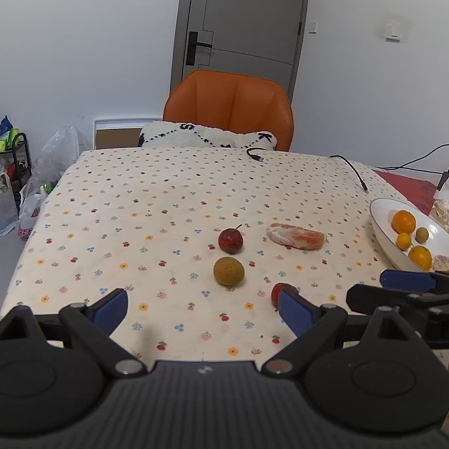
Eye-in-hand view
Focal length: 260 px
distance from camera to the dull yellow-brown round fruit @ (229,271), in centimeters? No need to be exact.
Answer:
Approximately 22 centimeters.
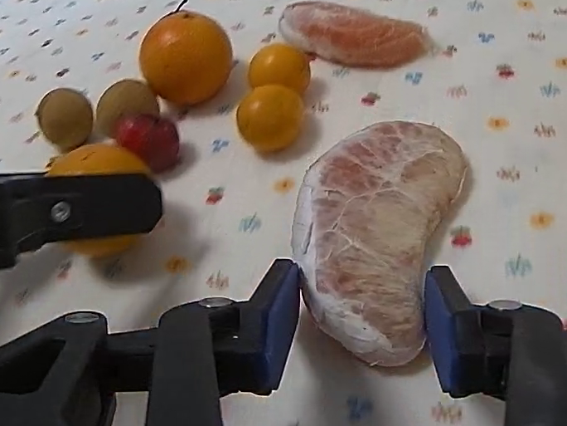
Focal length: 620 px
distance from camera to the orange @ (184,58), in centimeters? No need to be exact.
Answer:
Approximately 24 centimeters.
